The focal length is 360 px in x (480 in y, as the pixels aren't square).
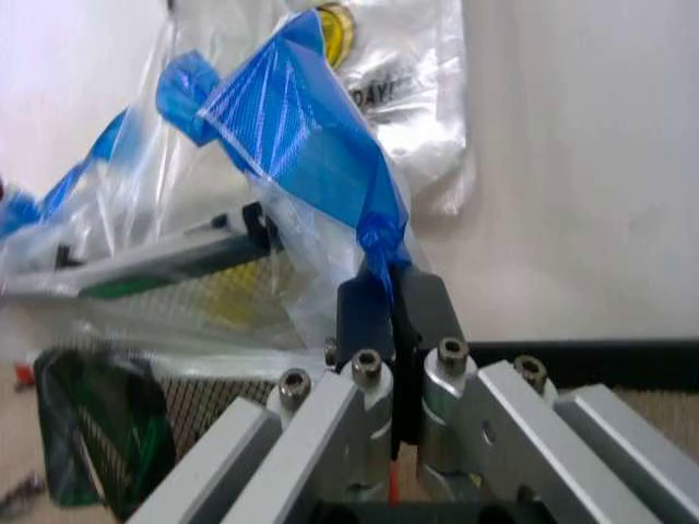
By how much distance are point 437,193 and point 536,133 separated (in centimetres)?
12.3

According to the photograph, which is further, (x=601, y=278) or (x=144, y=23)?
(x=144, y=23)

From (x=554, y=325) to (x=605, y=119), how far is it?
7.21 inches

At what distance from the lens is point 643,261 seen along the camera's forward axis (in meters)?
0.384

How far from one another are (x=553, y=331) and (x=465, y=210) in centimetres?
15.5

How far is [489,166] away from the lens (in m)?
0.415

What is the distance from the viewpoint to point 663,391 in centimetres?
40.2

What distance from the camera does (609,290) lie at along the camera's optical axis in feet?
1.319

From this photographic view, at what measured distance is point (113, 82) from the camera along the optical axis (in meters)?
0.577

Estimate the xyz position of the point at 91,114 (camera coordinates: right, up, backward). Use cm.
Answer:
(-44.7, 19.9, -61.0)

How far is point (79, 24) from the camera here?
0.572 meters

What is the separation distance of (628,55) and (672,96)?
0.167ft

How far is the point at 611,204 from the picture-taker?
382mm

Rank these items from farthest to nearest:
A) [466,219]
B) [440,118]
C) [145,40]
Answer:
[145,40]
[466,219]
[440,118]

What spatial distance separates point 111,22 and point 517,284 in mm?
664

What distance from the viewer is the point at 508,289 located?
441 mm

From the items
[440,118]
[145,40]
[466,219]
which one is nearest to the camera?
[440,118]

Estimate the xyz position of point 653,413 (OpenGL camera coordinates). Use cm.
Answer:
(33.5, -12.0, -38.4)

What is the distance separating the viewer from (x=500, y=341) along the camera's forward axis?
1.508 feet

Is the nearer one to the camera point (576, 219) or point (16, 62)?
point (576, 219)

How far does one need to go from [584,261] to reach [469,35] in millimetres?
233

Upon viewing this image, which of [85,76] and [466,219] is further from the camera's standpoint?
[85,76]

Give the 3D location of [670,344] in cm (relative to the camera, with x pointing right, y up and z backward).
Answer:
(36.3, -6.6, -39.4)
